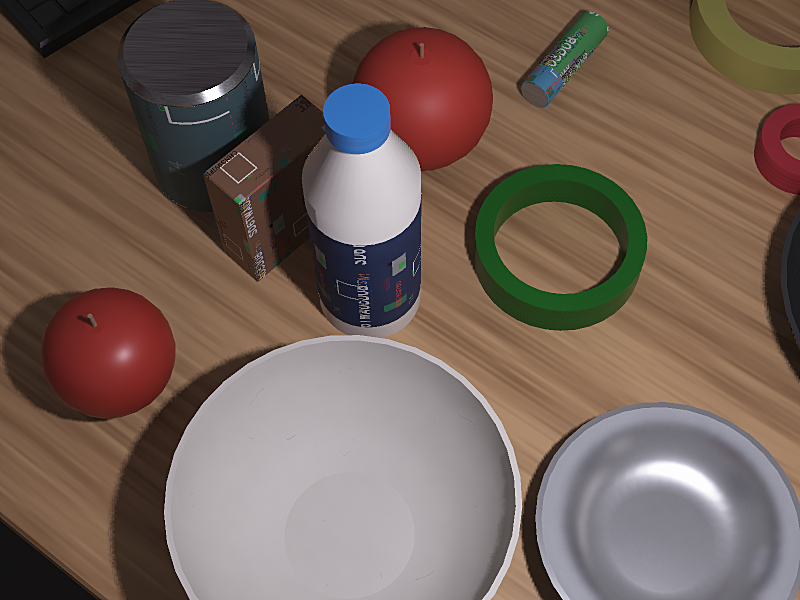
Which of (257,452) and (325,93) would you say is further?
(325,93)

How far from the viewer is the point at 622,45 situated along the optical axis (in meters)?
0.776

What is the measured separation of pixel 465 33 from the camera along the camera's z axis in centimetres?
78.3

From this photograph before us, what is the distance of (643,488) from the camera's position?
2.068 feet

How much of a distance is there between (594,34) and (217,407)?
1.134ft

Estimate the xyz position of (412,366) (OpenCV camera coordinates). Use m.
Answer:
(0.006, 0.034, 0.612)

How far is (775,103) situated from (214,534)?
1.421ft

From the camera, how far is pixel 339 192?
1.849 ft

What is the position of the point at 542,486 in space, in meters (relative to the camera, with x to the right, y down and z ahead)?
(0.072, 0.094, 0.605)

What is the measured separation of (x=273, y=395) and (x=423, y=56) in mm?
208

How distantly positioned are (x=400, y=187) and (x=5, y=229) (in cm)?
27.7

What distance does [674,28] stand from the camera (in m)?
0.783

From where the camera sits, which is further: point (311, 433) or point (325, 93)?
point (325, 93)

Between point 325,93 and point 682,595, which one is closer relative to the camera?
point 682,595

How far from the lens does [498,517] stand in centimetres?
58.8

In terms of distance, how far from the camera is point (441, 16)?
0.790 metres

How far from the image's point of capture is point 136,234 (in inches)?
28.08
